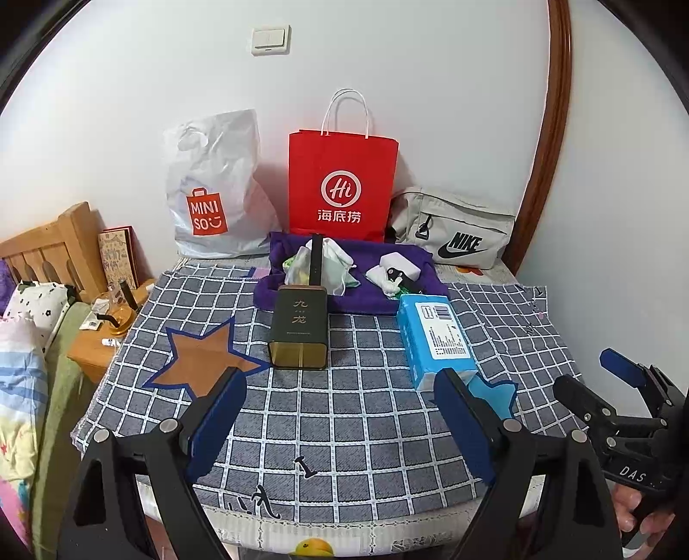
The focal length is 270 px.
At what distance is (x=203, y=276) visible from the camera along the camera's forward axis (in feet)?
1.638

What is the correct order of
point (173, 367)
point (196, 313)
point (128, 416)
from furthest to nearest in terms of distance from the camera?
point (196, 313), point (173, 367), point (128, 416)

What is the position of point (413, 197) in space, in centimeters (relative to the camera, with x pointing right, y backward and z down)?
(17.1, -57.2, -24.0)

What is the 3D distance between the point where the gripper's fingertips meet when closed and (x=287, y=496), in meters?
0.218

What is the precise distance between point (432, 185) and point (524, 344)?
473mm

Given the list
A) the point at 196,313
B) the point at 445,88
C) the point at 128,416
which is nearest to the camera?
the point at 128,416

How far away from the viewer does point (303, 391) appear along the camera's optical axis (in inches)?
13.59

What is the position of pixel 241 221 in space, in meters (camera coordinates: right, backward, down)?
(-0.197, -0.488, -0.156)

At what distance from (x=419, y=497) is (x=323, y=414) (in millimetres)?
165

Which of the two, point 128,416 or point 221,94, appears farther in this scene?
point 221,94

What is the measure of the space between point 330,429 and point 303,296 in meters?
0.199

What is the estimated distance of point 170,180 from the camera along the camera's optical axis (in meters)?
0.428

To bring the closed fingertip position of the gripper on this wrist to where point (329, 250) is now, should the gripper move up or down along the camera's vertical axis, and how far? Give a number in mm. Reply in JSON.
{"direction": "up", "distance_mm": 131}

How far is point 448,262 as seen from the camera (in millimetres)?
632

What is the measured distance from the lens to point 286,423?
0.999ft

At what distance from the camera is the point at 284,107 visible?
497mm

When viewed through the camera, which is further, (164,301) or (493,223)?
(493,223)

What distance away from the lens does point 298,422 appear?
0.308m

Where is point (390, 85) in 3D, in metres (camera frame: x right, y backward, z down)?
(0.120, -0.472, -0.514)

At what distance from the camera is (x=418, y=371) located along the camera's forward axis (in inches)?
13.57

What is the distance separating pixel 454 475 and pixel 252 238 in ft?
1.842

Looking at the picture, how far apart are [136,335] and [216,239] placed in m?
0.258

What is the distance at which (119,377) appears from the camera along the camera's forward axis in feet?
0.970

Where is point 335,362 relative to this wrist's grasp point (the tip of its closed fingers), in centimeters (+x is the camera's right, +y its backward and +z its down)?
(-0.7, -25.8, 5.9)

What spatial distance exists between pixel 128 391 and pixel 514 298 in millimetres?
816

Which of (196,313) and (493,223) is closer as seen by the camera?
(196,313)

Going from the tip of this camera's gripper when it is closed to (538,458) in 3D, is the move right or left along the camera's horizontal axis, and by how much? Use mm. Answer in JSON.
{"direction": "right", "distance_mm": 61}
